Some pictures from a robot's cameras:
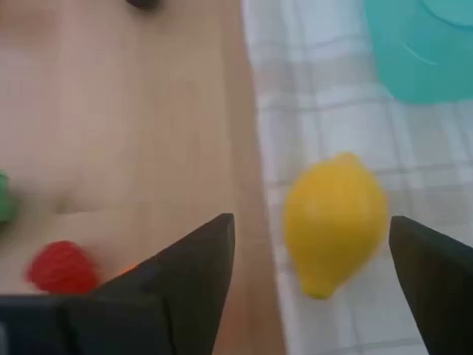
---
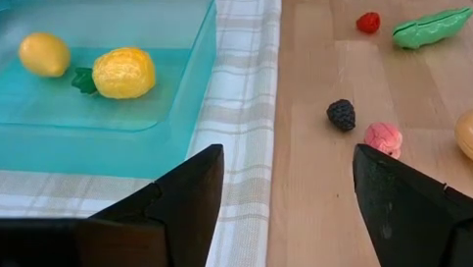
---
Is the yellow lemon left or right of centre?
Left
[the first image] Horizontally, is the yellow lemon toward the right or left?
Right
